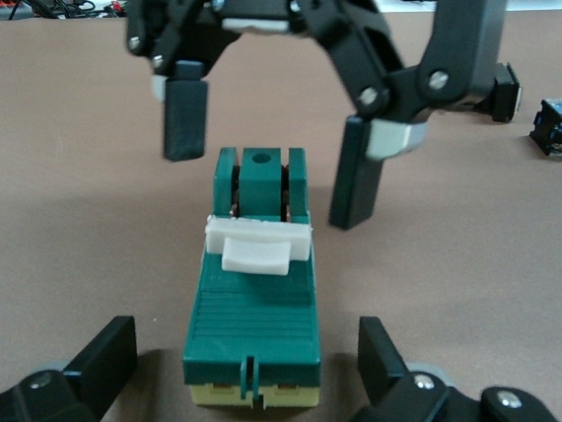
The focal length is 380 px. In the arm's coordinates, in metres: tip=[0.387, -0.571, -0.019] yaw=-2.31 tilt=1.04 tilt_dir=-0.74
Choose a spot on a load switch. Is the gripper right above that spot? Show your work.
Load switch: pixel (252, 304)
Going straight down, the gripper lands at: (246, 340)
Gap right in the picture ≈ 0.004 m
Gap up in the picture ≈ -0.011 m (measured in the arm's xy plane; from this camera angle, the point appears above the landing spot)
Picture right, in the arm's axes = (cos(yaw), sin(yaw)) = (cos(-2.31), sin(-2.31)) = (-0.674, -0.739)
Picture up, in the arm's axes = (-sin(yaw), cos(yaw)) = (0.739, -0.674)
Move = gap right · picture right + gap up · picture up = 0.004 · (-0.674, -0.739) + (-0.011) · (0.739, -0.674) = (-0.011, 0.004) m
Goal = tip + move = (0.387, -0.571) + (-0.011, 0.004) = (0.376, -0.567) m
Length of the move = √((-0.011)² + 0.004²) = 0.012 m
Lined up (within 0.02 m)? 0.012 < 0.02, so yes
